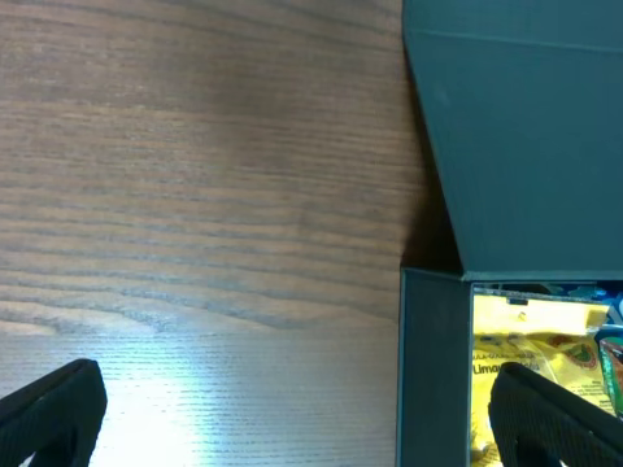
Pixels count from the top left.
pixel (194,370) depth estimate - 270 mm
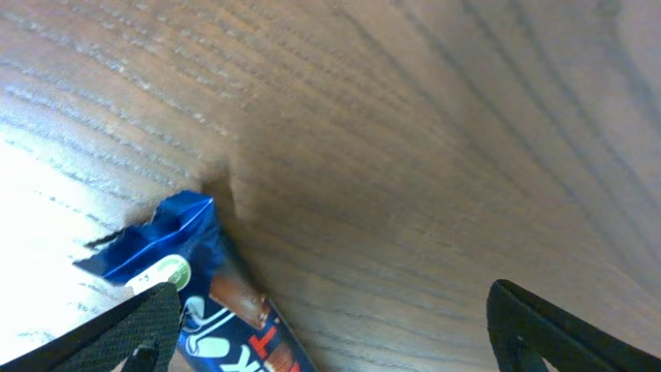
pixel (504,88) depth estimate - 130 mm
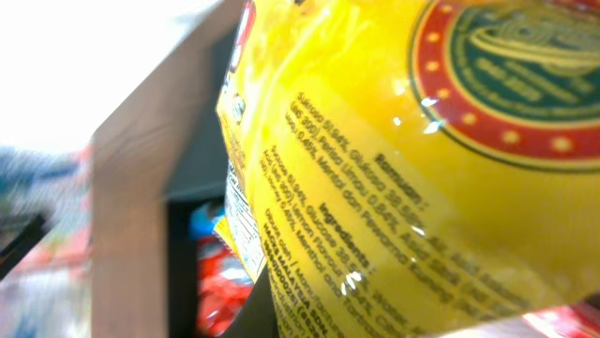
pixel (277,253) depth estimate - 73 mm
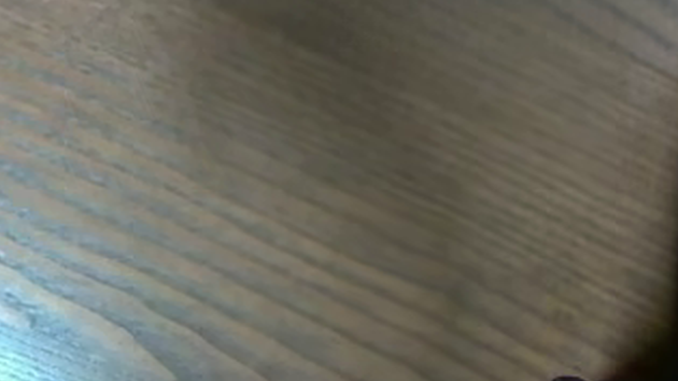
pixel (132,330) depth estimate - 259 mm
